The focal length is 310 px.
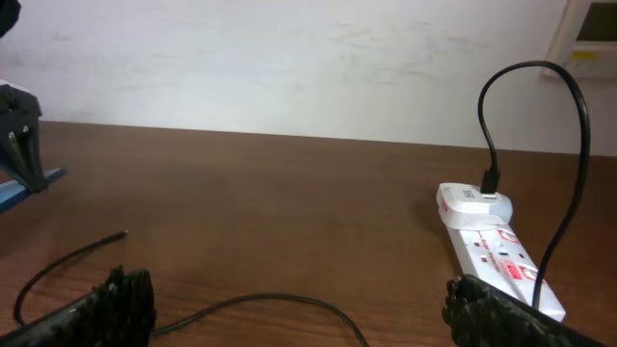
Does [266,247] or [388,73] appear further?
[388,73]

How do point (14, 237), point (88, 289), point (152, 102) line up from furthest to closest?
point (152, 102), point (14, 237), point (88, 289)

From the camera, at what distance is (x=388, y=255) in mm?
345

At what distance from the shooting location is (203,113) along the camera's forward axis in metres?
0.64

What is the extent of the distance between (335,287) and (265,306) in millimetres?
69

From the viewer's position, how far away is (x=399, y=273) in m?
0.32

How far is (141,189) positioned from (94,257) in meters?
0.14

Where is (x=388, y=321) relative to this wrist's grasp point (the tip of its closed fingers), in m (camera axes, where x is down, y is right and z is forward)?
(0.096, 0.073, 0.179)

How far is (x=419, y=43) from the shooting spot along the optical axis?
524 millimetres

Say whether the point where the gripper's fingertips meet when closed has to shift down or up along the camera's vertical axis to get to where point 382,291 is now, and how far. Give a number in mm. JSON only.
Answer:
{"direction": "down", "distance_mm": 81}

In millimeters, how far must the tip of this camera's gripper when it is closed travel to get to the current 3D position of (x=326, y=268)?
243

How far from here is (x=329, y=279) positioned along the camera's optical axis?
0.32 m

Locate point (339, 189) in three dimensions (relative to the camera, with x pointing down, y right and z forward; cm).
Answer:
(2.5, 5.0, 46.2)

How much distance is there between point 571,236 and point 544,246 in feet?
0.15

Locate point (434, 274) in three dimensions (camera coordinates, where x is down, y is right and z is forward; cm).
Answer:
(10.6, 13.3, 32.2)

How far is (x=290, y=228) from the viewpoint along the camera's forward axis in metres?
0.38

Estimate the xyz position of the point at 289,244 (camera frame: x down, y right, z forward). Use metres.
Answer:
(0.082, -0.018, 0.358)

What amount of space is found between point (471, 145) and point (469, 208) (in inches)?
12.37

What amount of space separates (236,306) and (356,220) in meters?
0.18

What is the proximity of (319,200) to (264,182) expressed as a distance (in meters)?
0.09

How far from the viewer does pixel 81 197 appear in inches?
17.07

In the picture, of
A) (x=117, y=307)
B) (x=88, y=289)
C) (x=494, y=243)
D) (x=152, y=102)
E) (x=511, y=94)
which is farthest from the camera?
(x=152, y=102)

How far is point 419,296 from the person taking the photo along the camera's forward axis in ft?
0.98

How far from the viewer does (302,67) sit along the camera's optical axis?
1.862ft

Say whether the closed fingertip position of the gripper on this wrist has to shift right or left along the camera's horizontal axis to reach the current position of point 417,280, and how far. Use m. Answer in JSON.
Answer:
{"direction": "right", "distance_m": 0.113}

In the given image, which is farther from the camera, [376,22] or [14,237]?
[376,22]

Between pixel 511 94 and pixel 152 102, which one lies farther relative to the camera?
pixel 152 102
